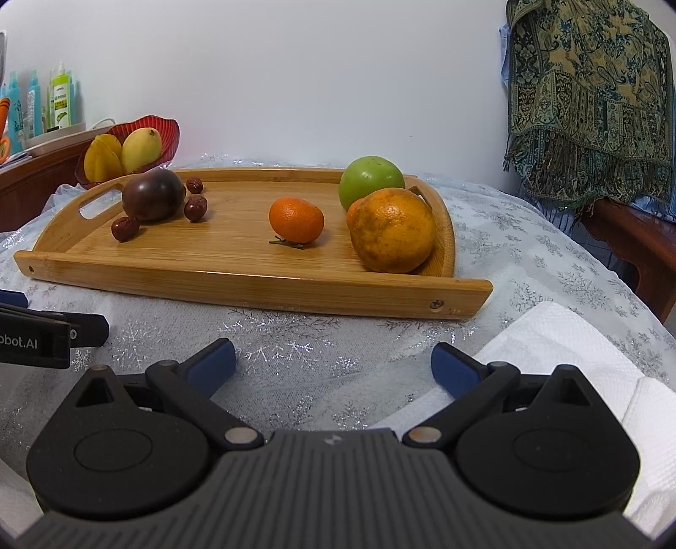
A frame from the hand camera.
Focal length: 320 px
the orange at (x=296, y=220) width (real): 4 cm.
the green apple camera depth: 25 cm.
sensor-to-orange at (x=296, y=220) distance: 22 cm.
